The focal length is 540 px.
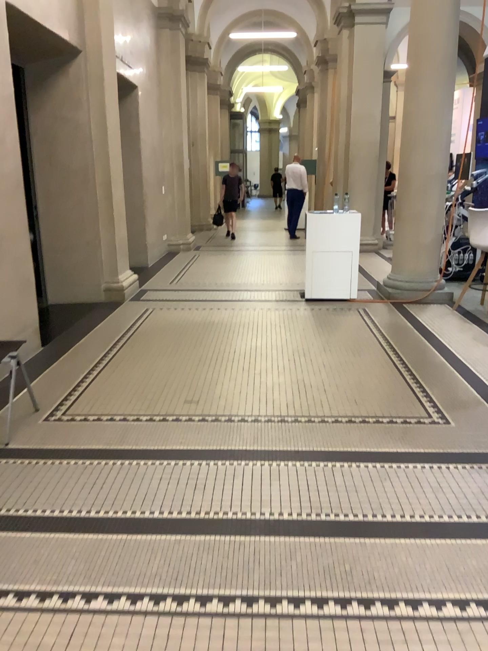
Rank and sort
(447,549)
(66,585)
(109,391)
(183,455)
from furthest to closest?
1. (109,391)
2. (183,455)
3. (447,549)
4. (66,585)

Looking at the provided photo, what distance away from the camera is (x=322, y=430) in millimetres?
3141

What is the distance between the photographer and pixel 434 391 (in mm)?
3668

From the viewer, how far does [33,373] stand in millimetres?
4113

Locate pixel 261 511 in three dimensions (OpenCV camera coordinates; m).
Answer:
(0.08, 0.85, 2.39)

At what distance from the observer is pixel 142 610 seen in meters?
1.84

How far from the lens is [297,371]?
4.09 metres

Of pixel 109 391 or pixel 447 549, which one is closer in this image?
pixel 447 549

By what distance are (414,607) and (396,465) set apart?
978mm

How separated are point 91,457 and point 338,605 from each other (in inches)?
59.7

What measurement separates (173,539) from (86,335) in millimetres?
3092

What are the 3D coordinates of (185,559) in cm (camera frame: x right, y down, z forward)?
(-22, 92, 209)

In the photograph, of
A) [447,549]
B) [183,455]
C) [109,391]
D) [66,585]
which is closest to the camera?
[66,585]

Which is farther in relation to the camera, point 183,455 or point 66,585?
point 183,455

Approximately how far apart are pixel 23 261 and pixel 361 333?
9.67 ft

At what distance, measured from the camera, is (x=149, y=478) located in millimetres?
2656

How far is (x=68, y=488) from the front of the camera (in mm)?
2570

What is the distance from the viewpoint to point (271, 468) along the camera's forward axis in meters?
2.74

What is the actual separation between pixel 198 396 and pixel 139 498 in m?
1.20

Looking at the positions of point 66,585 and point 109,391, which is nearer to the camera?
point 66,585

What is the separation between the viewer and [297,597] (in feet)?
6.19

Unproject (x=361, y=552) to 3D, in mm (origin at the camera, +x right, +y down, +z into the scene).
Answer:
(460, 911, 2123)

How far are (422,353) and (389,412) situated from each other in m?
1.25
